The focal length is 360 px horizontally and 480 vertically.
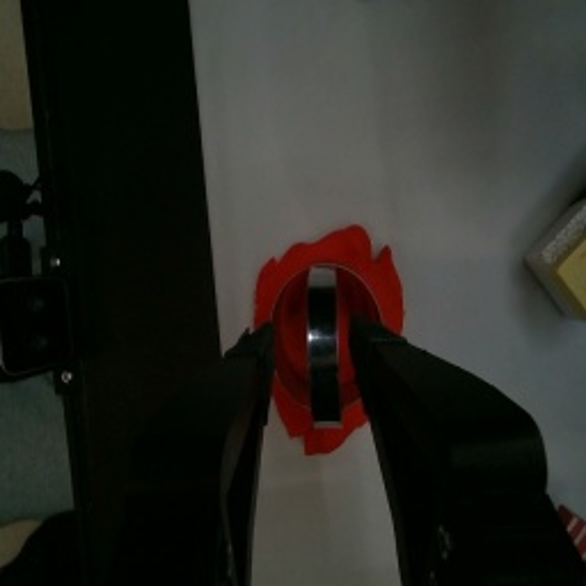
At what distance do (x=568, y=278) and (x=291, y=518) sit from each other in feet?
0.598

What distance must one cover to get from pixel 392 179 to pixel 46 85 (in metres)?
0.240

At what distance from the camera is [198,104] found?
23.3 cm

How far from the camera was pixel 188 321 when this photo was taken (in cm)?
23.2

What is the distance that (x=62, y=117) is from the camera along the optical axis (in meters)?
0.245

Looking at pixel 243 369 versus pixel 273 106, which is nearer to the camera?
pixel 243 369

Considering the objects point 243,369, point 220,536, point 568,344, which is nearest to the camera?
point 220,536

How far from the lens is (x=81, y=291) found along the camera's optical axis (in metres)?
0.242

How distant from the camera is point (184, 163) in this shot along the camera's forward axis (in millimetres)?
234

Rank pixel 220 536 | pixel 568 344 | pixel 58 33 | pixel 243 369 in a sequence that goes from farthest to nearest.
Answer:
1. pixel 58 33
2. pixel 568 344
3. pixel 243 369
4. pixel 220 536

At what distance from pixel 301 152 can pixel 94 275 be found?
0.151m

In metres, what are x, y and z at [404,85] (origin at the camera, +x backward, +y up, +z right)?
(-0.219, 0.094, 0.067)

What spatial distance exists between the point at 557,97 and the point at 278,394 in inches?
8.36

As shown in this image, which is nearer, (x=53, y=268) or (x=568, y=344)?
(x=568, y=344)

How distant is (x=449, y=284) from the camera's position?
21.5 cm

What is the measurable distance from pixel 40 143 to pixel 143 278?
4.16 inches

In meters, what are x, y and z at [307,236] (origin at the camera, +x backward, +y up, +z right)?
(-0.224, 0.025, 0.008)

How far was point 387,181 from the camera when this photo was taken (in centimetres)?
21.9

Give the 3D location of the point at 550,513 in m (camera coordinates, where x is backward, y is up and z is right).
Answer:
(-0.068, -0.032, 0.049)

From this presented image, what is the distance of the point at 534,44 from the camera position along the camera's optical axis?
0.212 meters

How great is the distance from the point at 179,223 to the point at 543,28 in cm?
23.9

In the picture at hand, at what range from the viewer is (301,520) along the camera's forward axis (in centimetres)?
22.1

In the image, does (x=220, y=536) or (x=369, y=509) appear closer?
(x=220, y=536)
